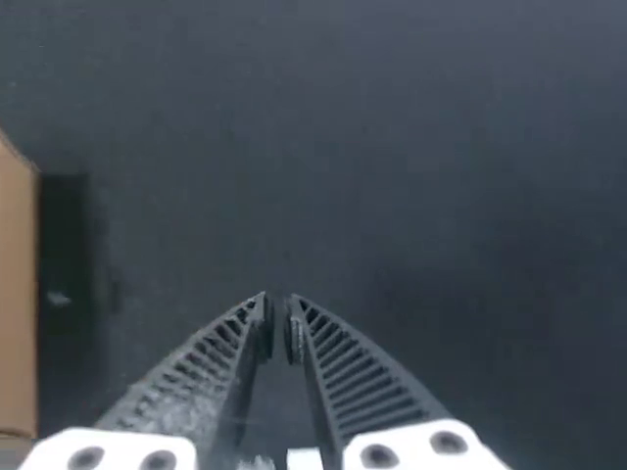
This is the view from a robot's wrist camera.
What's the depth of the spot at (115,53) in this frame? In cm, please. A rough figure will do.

Approx. 28 centimeters.

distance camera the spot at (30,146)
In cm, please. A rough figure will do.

Approx. 25 centimeters.

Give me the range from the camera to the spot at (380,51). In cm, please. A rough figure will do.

Approx. 27 centimeters.

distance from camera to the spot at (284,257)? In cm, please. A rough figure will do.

Approx. 22 centimeters.

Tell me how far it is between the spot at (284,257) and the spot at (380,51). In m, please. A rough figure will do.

Approx. 0.15 meters.

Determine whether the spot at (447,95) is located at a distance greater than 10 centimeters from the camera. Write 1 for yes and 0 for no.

1

